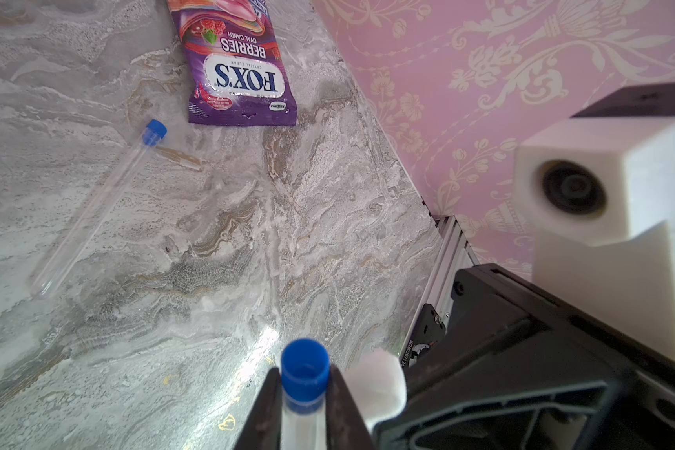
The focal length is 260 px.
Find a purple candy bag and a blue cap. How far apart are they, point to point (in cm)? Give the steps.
Purple candy bag: pixel (243, 94), depth ≈ 28.7 cm
Blue cap: pixel (303, 356), depth ≈ 8.7 cm
Offset in the image plane ≈ 18.8 cm
Depth offset = 28.7 - 8.7 = 20.0 cm
Total distance = √(offset in the image plane² + depth offset²) = √(18.8² + 20.0²) = 27.4 cm
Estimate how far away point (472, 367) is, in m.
0.10
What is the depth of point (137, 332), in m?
0.23
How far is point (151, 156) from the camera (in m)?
0.25
